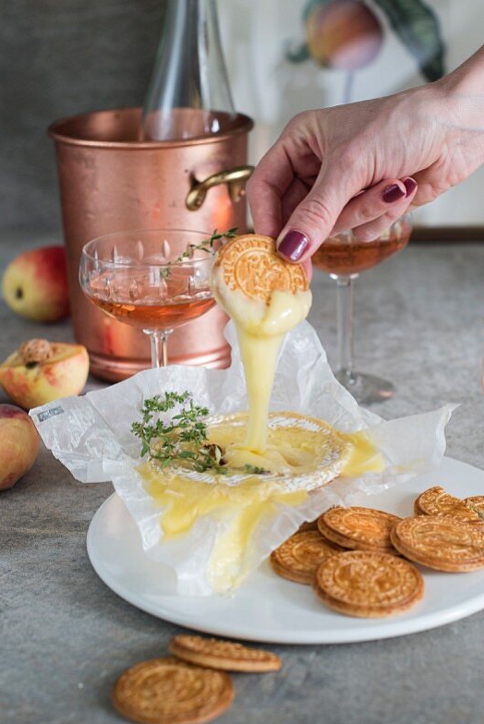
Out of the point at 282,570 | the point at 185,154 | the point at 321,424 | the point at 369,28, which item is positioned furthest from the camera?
the point at 369,28

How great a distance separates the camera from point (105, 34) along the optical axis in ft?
7.81

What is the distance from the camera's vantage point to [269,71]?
7.37ft

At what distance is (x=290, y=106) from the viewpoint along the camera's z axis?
2.25m

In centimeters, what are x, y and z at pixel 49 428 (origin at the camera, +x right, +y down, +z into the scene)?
(-20, 7, 121)

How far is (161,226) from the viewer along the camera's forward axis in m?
1.54

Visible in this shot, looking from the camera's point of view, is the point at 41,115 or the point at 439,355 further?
the point at 41,115

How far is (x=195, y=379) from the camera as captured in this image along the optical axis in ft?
4.36

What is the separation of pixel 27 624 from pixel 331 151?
0.61 meters

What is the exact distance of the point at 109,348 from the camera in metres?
1.61

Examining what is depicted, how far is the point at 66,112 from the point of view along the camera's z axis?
2443 millimetres

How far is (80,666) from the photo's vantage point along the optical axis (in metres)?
0.94

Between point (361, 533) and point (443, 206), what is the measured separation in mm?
1378

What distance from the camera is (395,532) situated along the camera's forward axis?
104 centimetres

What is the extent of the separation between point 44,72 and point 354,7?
26.3 inches

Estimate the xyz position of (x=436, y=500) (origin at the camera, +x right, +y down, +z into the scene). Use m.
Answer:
(0.19, 0.14, 1.12)

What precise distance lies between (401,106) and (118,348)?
0.54m

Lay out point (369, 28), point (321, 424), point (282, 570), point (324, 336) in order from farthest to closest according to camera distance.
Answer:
point (369, 28) → point (324, 336) → point (321, 424) → point (282, 570)

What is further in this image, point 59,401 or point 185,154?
point 185,154

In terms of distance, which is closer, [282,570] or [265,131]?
[282,570]

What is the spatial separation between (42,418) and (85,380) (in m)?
0.35

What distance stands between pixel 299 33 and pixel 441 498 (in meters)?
1.35

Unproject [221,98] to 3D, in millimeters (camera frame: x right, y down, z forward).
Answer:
(-33, -414, 1795)
